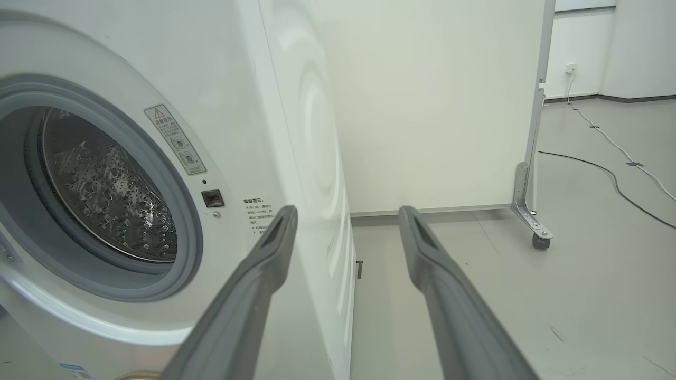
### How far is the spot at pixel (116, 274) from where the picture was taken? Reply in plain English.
Roughly 44.4 centimetres from the viewpoint.

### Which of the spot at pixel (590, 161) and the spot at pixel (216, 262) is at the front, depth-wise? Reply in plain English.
Going with the spot at pixel (216, 262).

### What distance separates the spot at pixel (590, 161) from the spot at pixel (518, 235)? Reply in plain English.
roughly 91.6 centimetres

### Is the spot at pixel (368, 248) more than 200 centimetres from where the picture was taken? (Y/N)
N

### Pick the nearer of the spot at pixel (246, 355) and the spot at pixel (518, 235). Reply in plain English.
It's the spot at pixel (246, 355).

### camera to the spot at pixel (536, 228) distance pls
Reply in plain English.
It's about 81.0 centimetres away.

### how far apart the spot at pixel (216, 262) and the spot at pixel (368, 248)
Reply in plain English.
Roughly 67.7 centimetres.

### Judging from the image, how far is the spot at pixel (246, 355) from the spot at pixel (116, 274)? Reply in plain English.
52.7 centimetres

